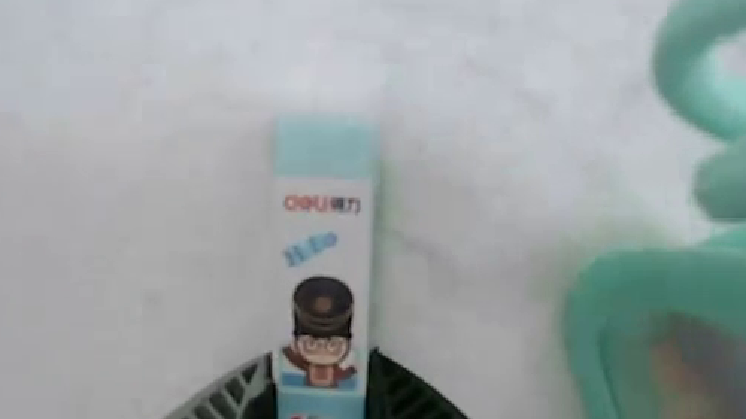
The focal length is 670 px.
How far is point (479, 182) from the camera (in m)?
0.143
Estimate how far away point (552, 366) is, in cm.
14.8
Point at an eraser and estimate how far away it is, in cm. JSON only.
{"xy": [324, 154], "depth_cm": 12.1}
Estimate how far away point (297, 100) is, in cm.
14.5
